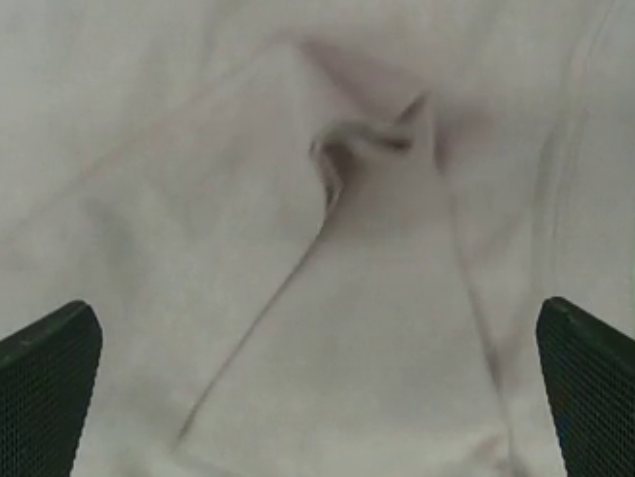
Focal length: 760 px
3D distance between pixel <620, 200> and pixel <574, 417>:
104 mm.
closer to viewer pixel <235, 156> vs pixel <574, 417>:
Pixel <574, 417>.
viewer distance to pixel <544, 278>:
221 mm.
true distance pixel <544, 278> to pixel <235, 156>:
97 mm.
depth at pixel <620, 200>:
211 mm.
